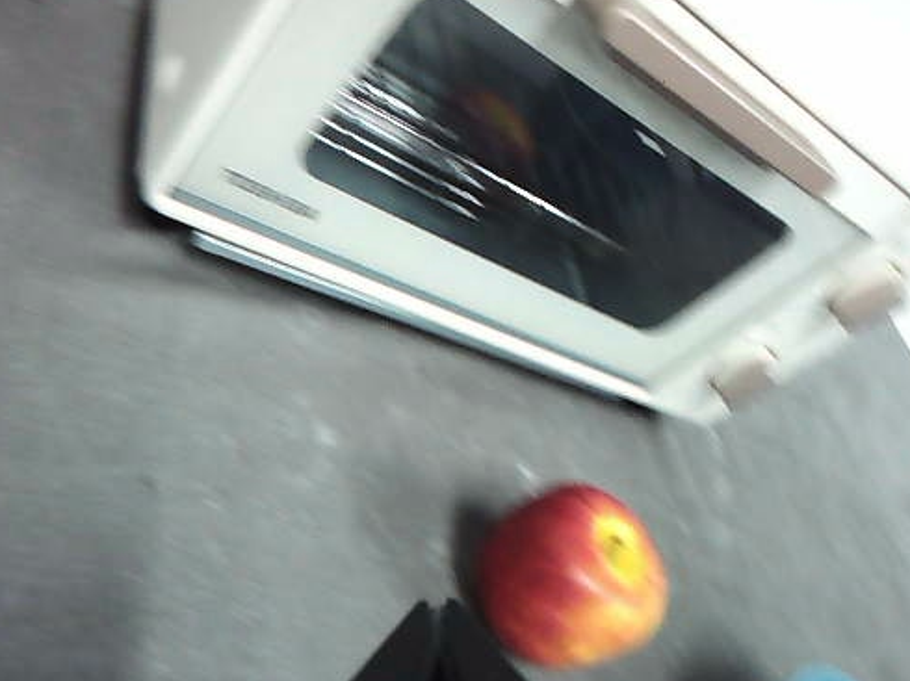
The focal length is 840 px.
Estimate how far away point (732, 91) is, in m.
0.293
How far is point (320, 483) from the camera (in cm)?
34.8
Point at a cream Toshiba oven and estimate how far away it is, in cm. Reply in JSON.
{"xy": [597, 114], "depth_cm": 32.8}
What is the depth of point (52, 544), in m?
0.265
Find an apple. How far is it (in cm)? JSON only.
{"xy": [571, 572], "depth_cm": 32.9}
